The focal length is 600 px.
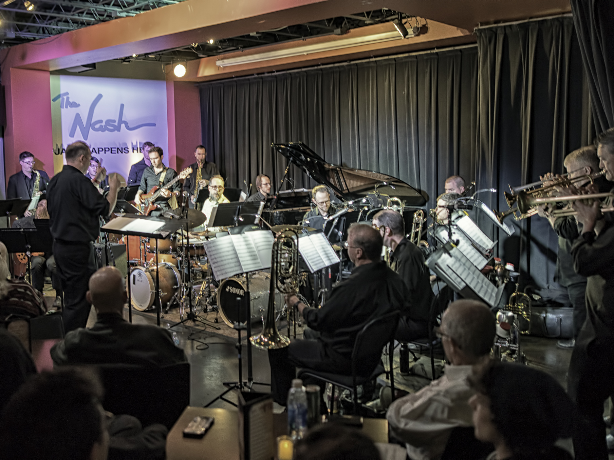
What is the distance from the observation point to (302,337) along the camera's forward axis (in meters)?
5.84

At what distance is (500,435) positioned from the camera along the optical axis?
6.03 feet

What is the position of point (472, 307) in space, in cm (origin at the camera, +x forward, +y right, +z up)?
(223, 62, -29)

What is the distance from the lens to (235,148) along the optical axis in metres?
11.7

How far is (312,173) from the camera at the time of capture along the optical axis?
6633mm

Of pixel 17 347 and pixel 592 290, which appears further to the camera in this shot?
pixel 592 290

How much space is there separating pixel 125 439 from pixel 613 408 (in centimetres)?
255

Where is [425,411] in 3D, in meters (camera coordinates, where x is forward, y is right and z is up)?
(2.15, 0.43, -0.65)

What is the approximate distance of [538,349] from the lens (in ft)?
18.3

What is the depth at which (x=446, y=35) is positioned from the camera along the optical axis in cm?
762

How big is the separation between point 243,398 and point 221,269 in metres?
2.36

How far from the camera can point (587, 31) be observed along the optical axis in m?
4.36

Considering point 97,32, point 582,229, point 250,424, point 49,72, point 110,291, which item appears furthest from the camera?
point 49,72

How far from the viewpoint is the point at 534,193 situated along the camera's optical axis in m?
3.64

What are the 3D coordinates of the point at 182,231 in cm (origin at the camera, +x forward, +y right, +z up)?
(663, -137, -1)

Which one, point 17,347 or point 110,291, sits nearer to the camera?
point 17,347

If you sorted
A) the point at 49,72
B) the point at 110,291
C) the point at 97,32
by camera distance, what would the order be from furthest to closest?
the point at 49,72 → the point at 97,32 → the point at 110,291

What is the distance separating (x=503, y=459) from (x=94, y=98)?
35.3 ft

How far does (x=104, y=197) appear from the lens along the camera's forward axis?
17.8 feet

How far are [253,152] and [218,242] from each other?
23.0 feet

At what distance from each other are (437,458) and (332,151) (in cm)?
809

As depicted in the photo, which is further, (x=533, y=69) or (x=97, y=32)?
(x=97, y=32)

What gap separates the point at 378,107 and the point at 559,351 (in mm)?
4901
